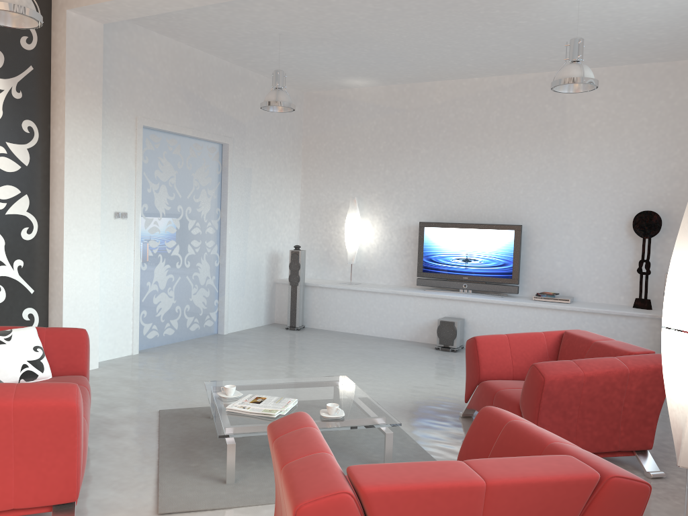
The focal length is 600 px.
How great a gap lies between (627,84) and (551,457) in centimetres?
635

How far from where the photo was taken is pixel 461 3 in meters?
5.32

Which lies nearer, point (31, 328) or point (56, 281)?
point (31, 328)

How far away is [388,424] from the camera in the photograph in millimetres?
3599

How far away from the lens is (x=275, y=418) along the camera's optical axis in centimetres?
362

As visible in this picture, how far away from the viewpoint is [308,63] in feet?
24.6

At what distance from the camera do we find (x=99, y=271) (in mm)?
5771

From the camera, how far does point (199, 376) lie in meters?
5.65

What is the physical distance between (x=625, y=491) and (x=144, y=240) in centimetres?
575

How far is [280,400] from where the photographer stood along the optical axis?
12.8 feet

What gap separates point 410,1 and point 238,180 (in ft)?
11.5

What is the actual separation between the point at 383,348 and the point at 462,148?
2.91 meters

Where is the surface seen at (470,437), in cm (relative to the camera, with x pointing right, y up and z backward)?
(57, -81, -268)

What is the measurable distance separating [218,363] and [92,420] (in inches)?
75.6

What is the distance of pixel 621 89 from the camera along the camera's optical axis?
7.10m

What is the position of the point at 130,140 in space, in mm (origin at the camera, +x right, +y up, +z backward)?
(-2242, 1239, -6262)

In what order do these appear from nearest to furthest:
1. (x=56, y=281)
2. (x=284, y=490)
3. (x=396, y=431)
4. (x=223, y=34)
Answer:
(x=284, y=490), (x=396, y=431), (x=56, y=281), (x=223, y=34)

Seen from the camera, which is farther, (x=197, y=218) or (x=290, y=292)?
(x=290, y=292)

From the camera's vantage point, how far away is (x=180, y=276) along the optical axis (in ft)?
23.5

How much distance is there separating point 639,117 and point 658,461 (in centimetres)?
452

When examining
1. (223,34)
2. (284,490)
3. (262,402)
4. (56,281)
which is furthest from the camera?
(223,34)

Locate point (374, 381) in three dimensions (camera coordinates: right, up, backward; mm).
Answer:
(292, -1184, -5691)

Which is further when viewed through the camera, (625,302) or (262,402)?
(625,302)
